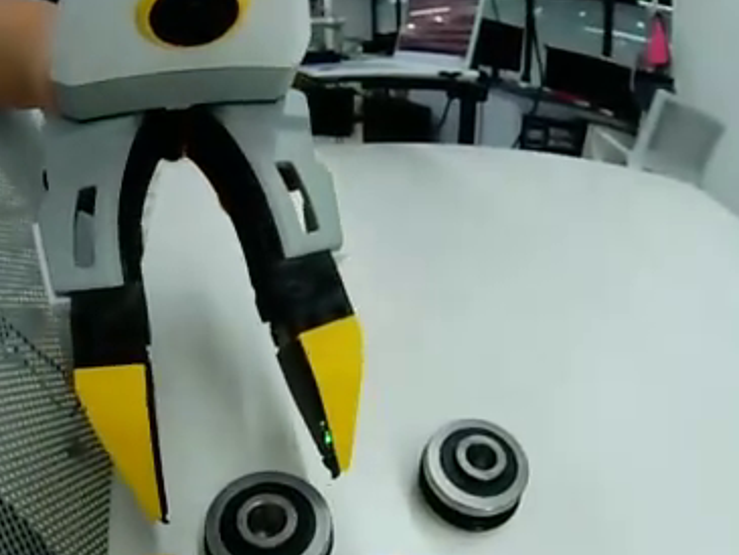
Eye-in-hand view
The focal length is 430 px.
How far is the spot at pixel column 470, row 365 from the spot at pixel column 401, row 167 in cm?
Around 33.0 centimeters.
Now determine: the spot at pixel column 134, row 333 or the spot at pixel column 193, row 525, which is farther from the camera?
The spot at pixel column 193, row 525.
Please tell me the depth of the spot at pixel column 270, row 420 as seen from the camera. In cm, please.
Around 17.3 centimeters.
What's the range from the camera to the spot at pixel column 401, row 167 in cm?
Around 49.7 centimeters.
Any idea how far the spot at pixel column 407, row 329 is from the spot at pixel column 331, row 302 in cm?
Around 11.4 centimeters.
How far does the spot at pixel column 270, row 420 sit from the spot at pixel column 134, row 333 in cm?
Around 8.8 centimeters.
